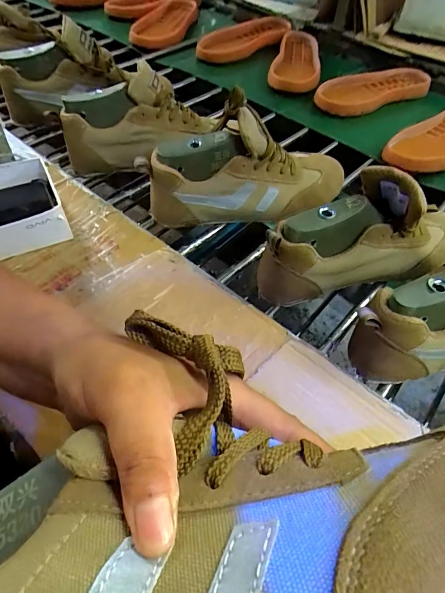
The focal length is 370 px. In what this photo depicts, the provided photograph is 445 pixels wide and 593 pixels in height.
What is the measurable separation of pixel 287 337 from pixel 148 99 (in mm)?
393

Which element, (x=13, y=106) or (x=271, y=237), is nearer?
(x=271, y=237)

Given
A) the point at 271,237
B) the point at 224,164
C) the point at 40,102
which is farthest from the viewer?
the point at 40,102

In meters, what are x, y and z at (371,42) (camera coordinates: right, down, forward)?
(0.377, -0.642, 0.941)

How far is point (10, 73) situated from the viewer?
0.58 metres

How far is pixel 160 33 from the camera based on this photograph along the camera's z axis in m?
0.88

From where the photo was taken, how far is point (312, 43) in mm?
938

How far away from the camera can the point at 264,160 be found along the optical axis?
0.47m

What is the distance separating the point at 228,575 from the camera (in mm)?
109

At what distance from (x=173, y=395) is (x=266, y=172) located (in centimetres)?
38.8

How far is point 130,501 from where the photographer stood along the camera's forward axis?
12.9 cm

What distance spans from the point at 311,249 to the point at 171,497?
11.61 inches

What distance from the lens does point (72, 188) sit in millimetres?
503

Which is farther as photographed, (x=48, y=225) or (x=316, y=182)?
(x=316, y=182)

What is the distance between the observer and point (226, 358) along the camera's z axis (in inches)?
6.95

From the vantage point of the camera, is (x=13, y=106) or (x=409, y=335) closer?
(x=409, y=335)

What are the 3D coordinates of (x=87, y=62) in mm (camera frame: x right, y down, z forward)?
(-227, -395, 627)

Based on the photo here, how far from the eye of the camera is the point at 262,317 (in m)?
0.39

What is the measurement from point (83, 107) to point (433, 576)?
585mm

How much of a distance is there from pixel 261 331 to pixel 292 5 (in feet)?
3.85

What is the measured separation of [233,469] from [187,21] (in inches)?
46.57

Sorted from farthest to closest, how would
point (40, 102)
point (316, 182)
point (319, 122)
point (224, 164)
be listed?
point (319, 122), point (40, 102), point (316, 182), point (224, 164)

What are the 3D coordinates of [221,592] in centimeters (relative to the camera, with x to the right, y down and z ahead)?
(0.0, 8.4, 10.6)
